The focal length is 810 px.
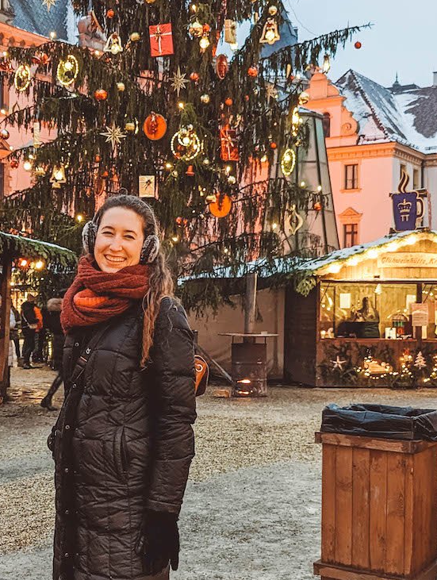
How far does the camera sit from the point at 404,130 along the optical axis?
4828 cm

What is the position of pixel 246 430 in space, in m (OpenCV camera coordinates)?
(0.39, 2.04, 11.81)

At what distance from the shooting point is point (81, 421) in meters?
2.65

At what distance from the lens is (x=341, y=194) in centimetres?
4567

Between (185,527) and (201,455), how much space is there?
10.3 ft

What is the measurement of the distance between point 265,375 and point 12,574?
11.4 m

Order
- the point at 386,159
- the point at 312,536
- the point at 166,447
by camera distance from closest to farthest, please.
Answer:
the point at 166,447
the point at 312,536
the point at 386,159

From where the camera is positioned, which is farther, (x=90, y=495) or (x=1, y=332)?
(x=1, y=332)

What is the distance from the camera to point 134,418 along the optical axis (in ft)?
8.64

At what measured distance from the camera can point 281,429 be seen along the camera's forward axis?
11.9 metres

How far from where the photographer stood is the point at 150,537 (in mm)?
2589

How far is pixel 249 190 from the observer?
16.1m

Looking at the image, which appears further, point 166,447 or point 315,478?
point 315,478

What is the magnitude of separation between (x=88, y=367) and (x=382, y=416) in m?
2.79

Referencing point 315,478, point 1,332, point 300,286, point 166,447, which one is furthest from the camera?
point 300,286

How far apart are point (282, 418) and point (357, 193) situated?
33.5 meters

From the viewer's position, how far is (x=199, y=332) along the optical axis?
742 inches

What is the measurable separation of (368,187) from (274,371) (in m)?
27.4

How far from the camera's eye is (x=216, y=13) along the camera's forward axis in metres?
15.4

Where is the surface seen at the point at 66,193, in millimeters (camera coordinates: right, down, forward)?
(-2883, -1827, 15100)

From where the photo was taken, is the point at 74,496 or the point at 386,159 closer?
the point at 74,496

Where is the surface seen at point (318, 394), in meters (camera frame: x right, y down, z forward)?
(2.07, 2.19, 17.11)

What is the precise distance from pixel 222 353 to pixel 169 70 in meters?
7.34
